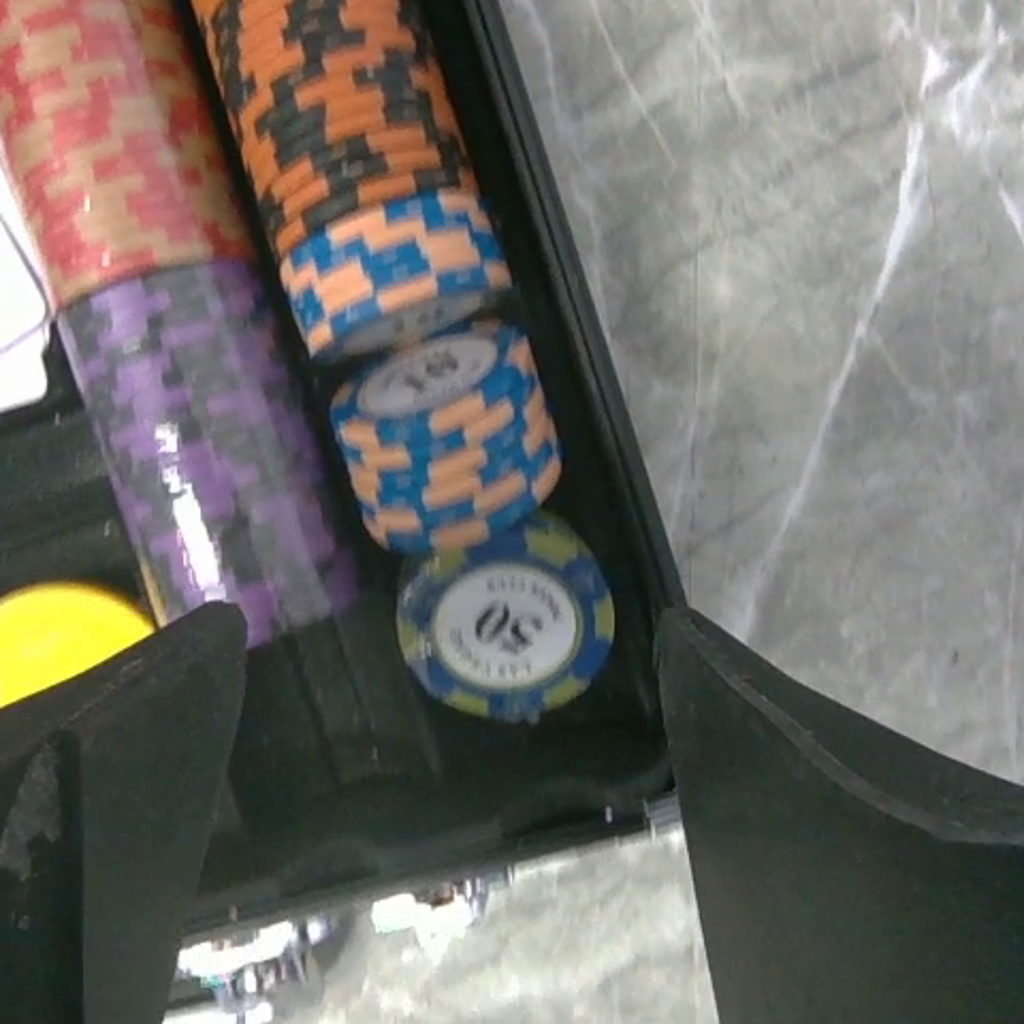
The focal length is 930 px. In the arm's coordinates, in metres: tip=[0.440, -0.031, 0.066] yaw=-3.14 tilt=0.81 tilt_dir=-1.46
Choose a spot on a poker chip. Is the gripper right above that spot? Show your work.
Poker chip: pixel (506, 609)
Spot straight below the gripper: (462, 602)
Gap right in the image ≈ 0.008 m
Gap up in the image ≈ -0.002 m
Image right, in the arm's axes = (cos(yaw), sin(yaw)) = (cos(-3.14), sin(-3.14)) = (-1.000, -0.002)
Image up, in the arm's axes = (-sin(yaw), cos(yaw)) = (0.002, -1.000)
Move = gap right × image right + gap up × image up = 0.008 × (-1.000, -0.002) + (-0.002) × (0.002, -1.000) = (-0.008, 0.002) m
Target = tip + move = (0.440, -0.031) + (-0.008, 0.002) = (0.432, -0.029) m
Distance to move = √((-0.008)² + 0.002²) = 0.008 m
Lined up (within 0.02 m)? 0.008 < 0.02, so yes
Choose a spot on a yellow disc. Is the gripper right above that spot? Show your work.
Yellow disc: pixel (54, 628)
Spot straight below the gripper: (462, 602)
Gap right in the image ≈ -0.087 m
Gap up in the image ≈ -0.010 m
Image right, in the arm's axes = (cos(yaw), sin(yaw)) = (cos(-3.14), sin(-3.14)) = (-1.000, -0.002)
Image up, in the arm's axes = (-sin(yaw), cos(yaw)) = (0.002, -1.000)
Move = gap right × image right + gap up × image up = -0.087 × (-1.000, -0.002) + (-0.010) × (0.002, -1.000) = (0.087, 0.010) m
Target = tip + move = (0.440, -0.031) + (0.087, 0.010) = (0.527, -0.021) m
Distance to move = √(0.087² + 0.010²) = 0.088 m
Lined up (within 0.02 m)? 0.088 ≥ 0.02, so no
